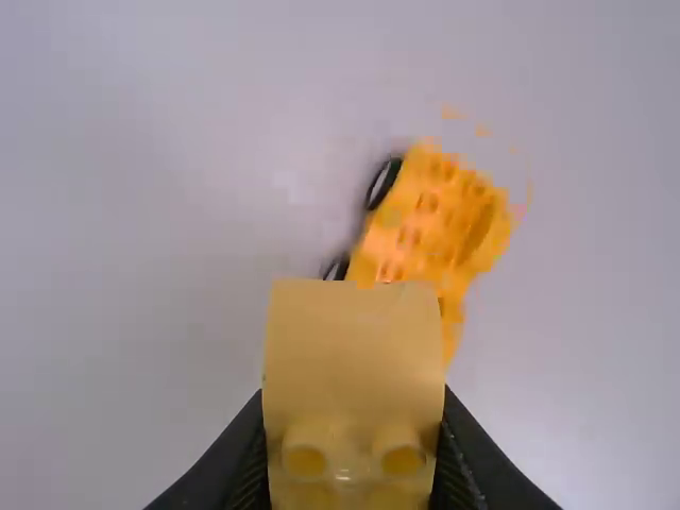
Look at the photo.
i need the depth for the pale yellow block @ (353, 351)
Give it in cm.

Approximately 7.3 cm.

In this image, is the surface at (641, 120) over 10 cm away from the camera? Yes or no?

yes

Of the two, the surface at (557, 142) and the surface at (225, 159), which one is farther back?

the surface at (557, 142)

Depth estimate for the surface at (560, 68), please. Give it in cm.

Close to 21.7 cm.

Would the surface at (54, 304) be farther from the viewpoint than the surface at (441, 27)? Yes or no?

no

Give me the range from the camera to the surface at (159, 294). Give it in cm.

Its depth is about 17.8 cm.

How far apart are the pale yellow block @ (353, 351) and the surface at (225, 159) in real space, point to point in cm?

13.6 cm or so.

